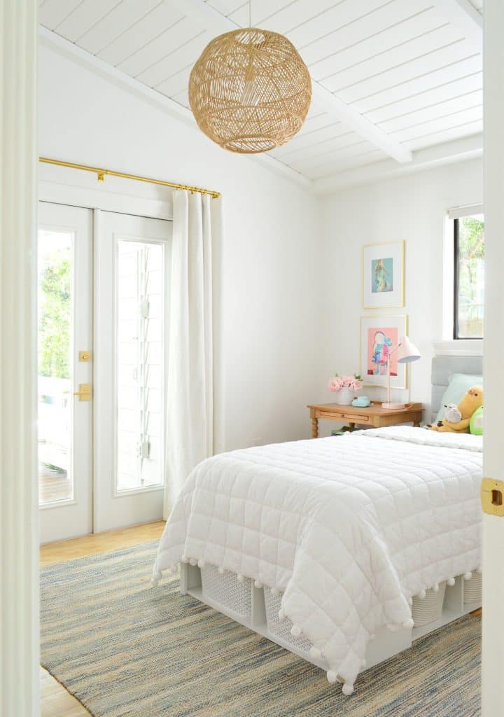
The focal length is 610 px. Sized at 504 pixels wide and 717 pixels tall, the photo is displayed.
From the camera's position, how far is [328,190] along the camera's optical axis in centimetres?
528

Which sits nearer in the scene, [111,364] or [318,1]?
[318,1]

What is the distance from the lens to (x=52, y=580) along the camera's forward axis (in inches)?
127

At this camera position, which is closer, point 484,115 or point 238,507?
point 484,115

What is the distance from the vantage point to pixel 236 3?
336cm

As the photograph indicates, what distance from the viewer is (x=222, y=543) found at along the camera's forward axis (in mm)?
2686

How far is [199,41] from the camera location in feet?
12.2

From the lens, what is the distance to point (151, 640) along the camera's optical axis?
255 cm

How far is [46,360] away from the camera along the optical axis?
3.91 metres

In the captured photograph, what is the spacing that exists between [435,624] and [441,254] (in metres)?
2.79

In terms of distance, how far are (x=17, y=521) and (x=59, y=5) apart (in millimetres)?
3663

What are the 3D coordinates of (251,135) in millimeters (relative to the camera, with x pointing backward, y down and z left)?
(-2838, -1031, 2)

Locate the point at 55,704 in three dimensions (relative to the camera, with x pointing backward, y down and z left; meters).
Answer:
(-2.12, 1.19, 0.68)

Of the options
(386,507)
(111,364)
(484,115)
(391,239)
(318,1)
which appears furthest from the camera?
(391,239)

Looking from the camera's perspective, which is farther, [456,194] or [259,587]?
[456,194]

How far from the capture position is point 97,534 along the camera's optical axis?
4.06 meters

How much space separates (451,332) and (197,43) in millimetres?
2643

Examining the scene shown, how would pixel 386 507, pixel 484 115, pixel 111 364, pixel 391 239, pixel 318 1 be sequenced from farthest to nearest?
pixel 391 239 > pixel 111 364 > pixel 318 1 > pixel 386 507 > pixel 484 115

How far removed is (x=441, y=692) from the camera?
215 centimetres

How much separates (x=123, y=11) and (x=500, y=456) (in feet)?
11.3

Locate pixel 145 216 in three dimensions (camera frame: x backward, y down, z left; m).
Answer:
(-4.29, -0.99, 0.74)

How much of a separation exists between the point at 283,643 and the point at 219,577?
18.2 inches

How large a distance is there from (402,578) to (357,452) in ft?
2.79
